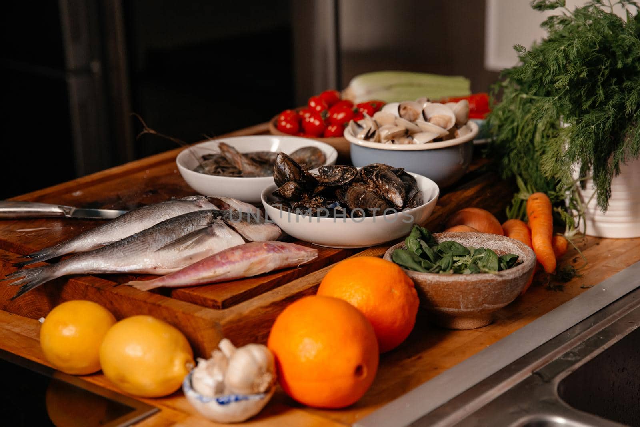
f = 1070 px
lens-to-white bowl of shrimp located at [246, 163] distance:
117 centimetres.
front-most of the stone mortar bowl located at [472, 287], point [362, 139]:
The stone mortar bowl located at [472, 287].
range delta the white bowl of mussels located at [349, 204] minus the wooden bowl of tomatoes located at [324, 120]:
-32 centimetres.
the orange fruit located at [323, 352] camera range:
82 centimetres.
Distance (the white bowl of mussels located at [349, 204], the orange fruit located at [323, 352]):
23 centimetres.
